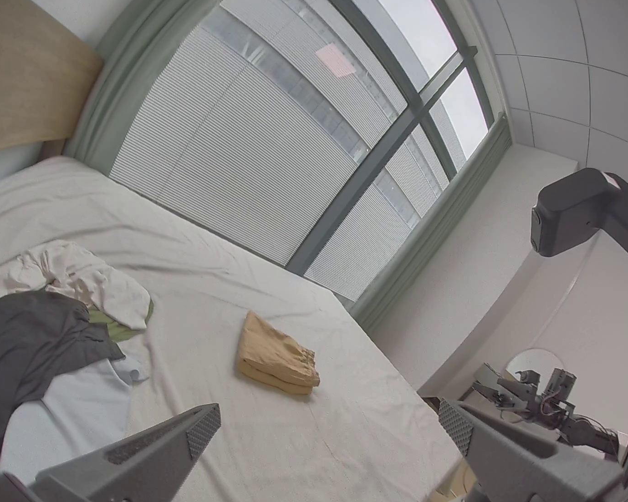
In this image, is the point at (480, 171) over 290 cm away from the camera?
No

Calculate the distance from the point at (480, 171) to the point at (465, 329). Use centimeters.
154.4 cm

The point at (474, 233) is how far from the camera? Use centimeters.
200.7 cm

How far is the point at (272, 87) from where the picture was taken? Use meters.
1.244 m

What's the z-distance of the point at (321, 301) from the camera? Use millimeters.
1507 mm

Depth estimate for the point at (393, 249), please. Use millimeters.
2152 mm

